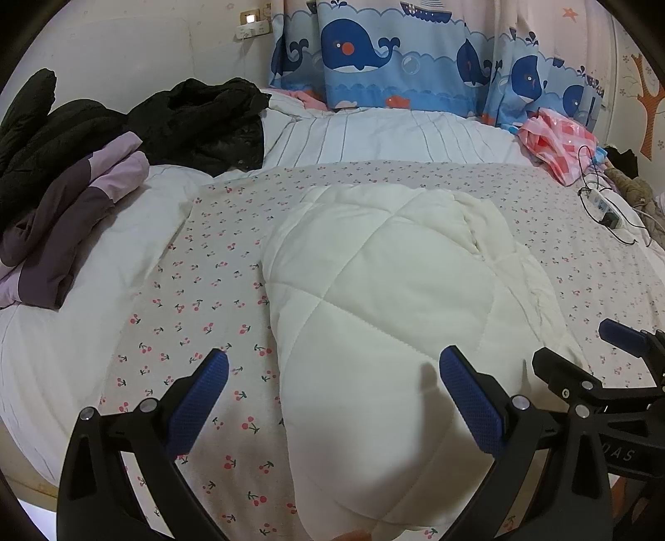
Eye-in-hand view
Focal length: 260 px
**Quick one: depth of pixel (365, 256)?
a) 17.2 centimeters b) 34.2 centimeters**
a

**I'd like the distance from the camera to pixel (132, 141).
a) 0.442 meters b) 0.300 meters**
b

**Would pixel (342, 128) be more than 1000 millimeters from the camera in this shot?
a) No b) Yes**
a

